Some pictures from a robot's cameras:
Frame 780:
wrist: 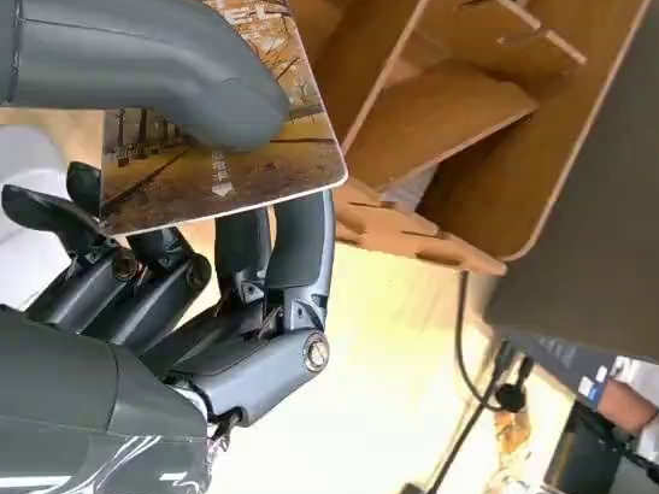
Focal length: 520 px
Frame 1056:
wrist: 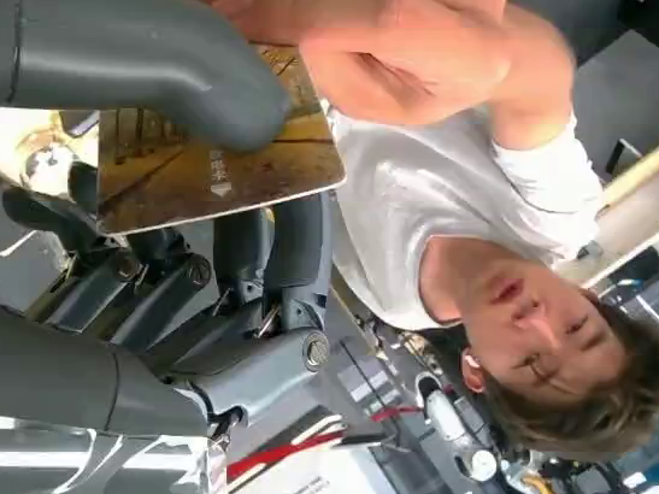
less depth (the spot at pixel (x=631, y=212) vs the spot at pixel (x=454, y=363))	The spot at pixel (x=454, y=363)
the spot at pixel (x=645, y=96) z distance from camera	102.4 inches
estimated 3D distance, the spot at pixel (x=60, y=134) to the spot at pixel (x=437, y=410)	62.0 inches
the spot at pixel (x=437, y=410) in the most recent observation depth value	69.8 inches
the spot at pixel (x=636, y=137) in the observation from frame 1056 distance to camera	100.0 inches
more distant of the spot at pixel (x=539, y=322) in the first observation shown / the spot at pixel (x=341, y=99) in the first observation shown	The spot at pixel (x=539, y=322) in the first observation shown
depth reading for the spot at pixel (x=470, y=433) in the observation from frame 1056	68.9 inches
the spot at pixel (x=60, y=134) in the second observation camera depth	18.8 inches
